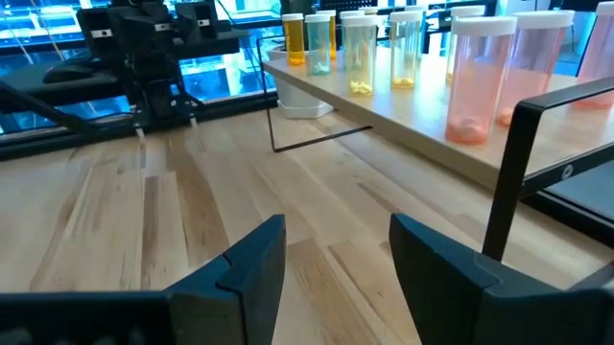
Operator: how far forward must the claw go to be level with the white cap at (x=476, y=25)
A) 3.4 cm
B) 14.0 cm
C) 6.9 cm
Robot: C)
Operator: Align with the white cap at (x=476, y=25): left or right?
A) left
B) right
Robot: B)
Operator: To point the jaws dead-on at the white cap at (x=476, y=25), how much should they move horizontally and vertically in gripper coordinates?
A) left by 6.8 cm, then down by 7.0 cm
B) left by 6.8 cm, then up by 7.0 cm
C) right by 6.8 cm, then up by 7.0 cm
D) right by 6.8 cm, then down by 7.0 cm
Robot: C)
